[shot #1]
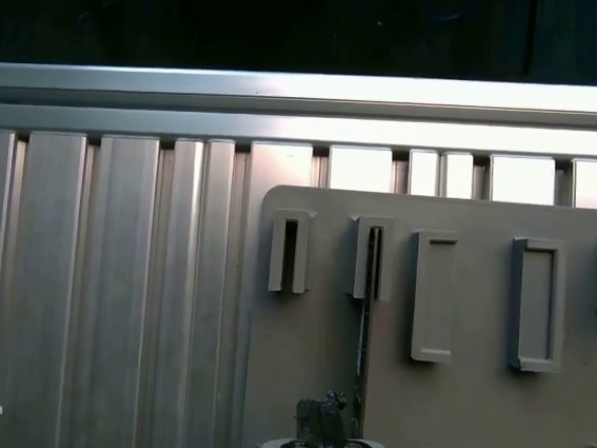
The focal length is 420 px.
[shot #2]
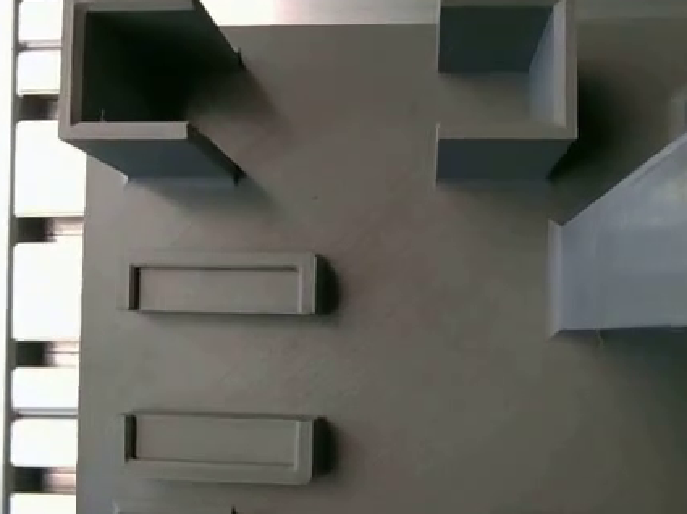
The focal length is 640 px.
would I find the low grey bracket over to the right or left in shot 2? left
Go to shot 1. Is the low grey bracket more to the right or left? right
